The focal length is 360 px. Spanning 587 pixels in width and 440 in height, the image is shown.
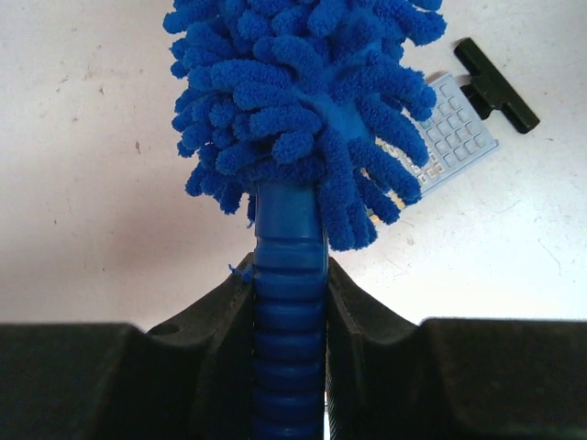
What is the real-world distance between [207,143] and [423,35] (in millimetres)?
74

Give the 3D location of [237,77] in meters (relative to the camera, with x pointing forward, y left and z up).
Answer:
(0.100, 0.016, 0.040)

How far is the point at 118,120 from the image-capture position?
12.64 inches

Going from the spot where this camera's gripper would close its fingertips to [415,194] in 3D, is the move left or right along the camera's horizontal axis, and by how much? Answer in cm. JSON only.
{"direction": "right", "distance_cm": 3.7}

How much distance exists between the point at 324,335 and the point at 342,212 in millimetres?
41

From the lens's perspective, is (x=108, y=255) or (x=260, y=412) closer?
(x=260, y=412)

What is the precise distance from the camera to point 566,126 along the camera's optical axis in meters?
0.323

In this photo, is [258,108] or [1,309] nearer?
[258,108]

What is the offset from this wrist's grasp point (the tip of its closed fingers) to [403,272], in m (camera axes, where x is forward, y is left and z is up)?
(0.163, -0.097, -0.028)

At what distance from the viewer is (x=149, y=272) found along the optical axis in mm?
311

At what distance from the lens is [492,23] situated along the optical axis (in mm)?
331

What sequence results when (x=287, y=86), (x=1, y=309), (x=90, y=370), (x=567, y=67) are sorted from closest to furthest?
(x=90, y=370) < (x=287, y=86) < (x=1, y=309) < (x=567, y=67)

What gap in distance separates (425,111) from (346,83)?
0.084ft

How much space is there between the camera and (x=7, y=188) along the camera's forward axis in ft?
1.035

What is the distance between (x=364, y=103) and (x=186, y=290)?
0.825ft

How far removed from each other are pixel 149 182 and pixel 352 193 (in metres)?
0.257

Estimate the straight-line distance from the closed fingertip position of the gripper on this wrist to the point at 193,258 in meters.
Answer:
0.184

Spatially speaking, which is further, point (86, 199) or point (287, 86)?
point (86, 199)

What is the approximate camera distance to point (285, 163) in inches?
4.19

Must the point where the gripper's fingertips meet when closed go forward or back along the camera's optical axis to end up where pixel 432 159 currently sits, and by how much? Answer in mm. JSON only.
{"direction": "forward", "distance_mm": 154}

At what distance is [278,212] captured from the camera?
11.2cm

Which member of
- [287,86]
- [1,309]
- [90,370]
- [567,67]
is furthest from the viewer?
[567,67]

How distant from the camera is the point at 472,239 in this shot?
1.033 ft

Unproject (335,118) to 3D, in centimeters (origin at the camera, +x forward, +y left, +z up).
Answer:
(10.5, -1.2, 2.9)

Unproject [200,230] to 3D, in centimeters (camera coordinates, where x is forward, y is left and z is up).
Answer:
(31.4, 8.1, -0.9)

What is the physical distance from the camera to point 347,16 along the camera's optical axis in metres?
0.101
